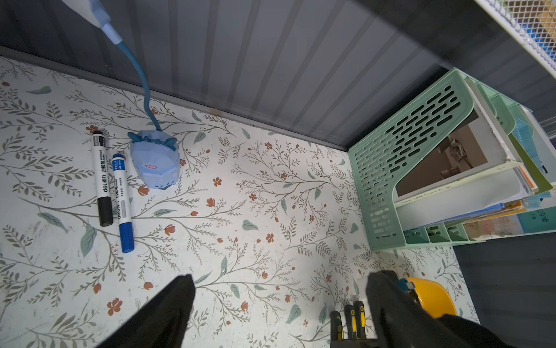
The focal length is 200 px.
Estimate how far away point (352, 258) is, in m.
0.42
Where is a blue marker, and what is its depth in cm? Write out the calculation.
Pixel: (118, 160)
Opposite edges: (117, 154), (128, 251)
Apparent span = √((128 - 117)² + (251 - 154)²) = 98 px
Actual span ≈ 14.0 cm
Depth = focal length × actual span / apparent span = 200 × 14.0 / 98 = 28.6 cm
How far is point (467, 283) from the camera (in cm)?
57.1
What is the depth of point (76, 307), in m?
0.23
